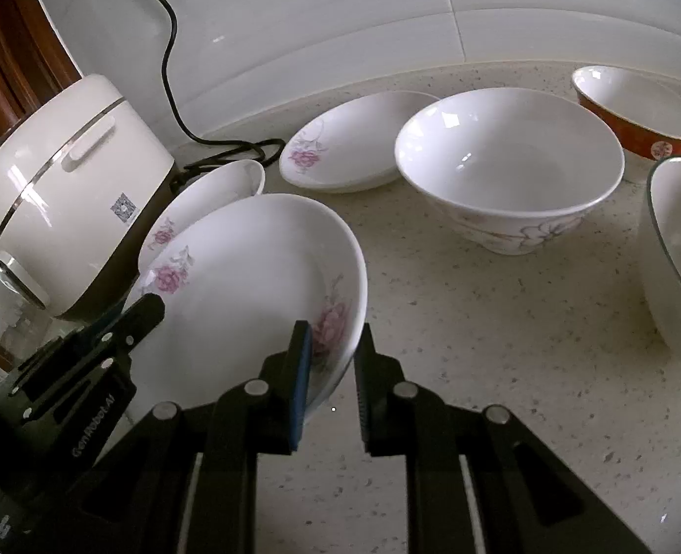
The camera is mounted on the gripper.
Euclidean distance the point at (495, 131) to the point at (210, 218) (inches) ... 7.1
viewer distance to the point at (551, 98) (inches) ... 4.6
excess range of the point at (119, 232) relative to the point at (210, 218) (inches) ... 2.6
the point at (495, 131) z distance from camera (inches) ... 5.7
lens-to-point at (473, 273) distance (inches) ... 5.7
